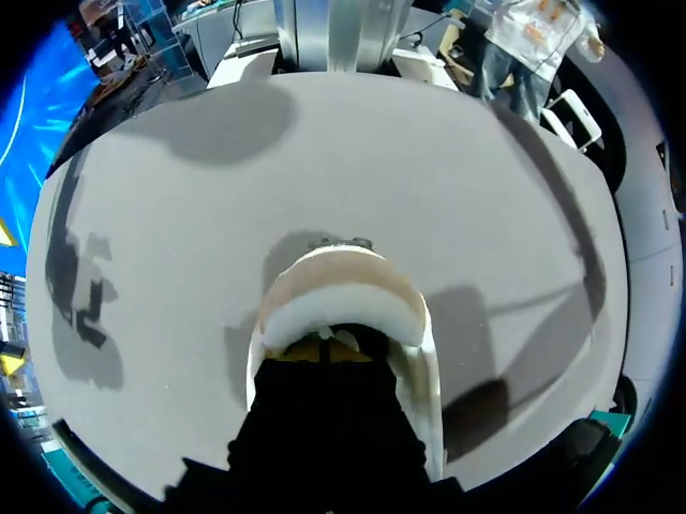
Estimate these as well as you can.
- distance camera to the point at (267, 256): 0.170 metres
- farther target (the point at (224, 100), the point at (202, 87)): The point at (202, 87)
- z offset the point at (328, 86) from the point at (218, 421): 0.075 metres
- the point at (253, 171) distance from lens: 0.185 metres
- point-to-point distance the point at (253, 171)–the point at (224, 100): 0.131 metres
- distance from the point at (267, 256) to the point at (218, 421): 0.156 metres
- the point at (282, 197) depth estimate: 0.181 metres
